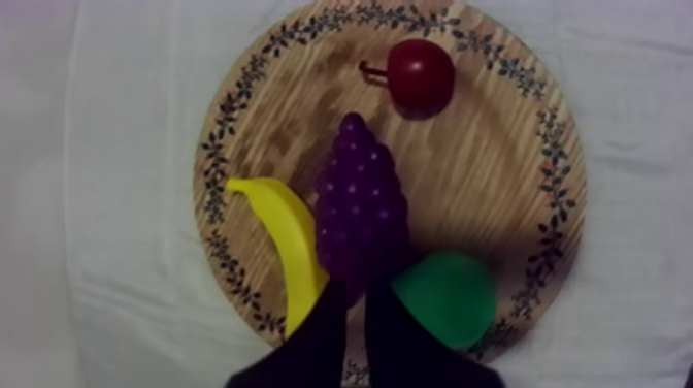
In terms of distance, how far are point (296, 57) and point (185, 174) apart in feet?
0.524

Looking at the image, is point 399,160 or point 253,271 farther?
point 253,271

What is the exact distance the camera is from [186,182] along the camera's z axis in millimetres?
370

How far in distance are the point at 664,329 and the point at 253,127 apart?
0.400 meters

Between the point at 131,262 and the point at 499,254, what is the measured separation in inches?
15.09

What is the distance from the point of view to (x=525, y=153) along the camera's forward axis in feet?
0.881

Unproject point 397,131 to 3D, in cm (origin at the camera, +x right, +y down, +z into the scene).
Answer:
(3.9, -5.1, 30.3)

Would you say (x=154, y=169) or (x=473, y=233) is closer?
(x=473, y=233)

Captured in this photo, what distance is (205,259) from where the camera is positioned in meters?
0.371

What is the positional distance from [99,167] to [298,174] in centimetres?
26.9

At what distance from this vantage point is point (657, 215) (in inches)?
9.57

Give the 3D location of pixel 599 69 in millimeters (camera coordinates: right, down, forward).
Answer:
(194, -98, 250)

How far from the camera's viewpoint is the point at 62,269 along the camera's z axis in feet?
1.463

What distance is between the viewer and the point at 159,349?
40.7cm

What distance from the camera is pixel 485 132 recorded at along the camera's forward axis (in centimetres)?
28.2

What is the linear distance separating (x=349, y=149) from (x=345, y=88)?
68 mm

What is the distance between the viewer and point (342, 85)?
1.027 ft

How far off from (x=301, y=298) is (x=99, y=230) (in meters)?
0.298

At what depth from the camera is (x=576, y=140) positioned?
25.1 centimetres

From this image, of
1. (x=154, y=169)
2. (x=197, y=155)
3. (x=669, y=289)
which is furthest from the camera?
(x=154, y=169)

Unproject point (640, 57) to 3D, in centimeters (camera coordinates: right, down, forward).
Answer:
(23.2, -11.1, 23.6)

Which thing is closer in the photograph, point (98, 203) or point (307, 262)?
point (307, 262)

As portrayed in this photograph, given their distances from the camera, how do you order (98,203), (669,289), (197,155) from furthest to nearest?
(98,203) → (197,155) → (669,289)
